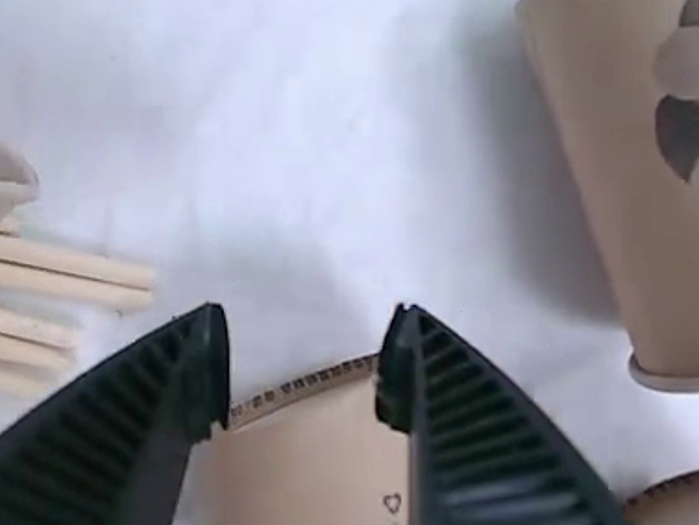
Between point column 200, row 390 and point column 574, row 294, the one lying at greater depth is point column 574, row 294.
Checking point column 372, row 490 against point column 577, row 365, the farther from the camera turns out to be point column 577, row 365.
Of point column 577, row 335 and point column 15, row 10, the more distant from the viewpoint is point column 577, row 335.
